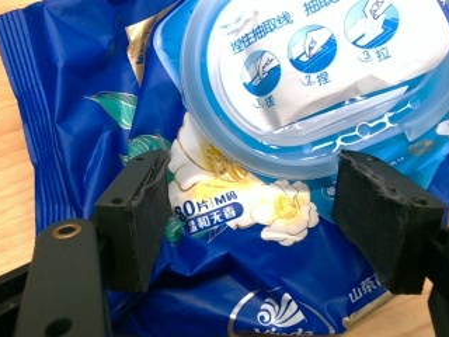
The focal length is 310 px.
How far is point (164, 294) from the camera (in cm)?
8.2
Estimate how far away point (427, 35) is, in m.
0.09
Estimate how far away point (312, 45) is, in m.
0.10
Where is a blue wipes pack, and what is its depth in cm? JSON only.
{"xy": [253, 84], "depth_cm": 10.0}
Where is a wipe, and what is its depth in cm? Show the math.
Location: (300, 59)
Opposite edges: (208, 65), (437, 65)
Apparent size = 437 − 208 = 229 px
Real size ≈ 7.2 cm
Depth = focal length × real size / apparent size = 310 × 7.2 / 229 = 9.7 cm
